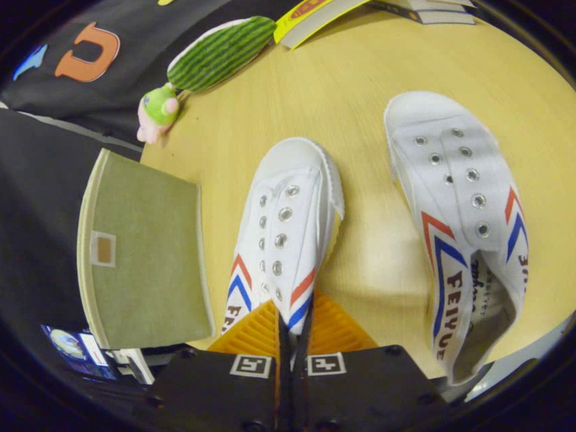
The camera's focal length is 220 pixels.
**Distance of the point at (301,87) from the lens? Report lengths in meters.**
0.266 m

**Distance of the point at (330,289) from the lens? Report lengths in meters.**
0.181 m

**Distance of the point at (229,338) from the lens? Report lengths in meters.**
0.085 m

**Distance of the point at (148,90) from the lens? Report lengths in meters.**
0.551 m

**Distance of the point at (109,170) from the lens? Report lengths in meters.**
0.191 m

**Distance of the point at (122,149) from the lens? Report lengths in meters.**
0.803 m

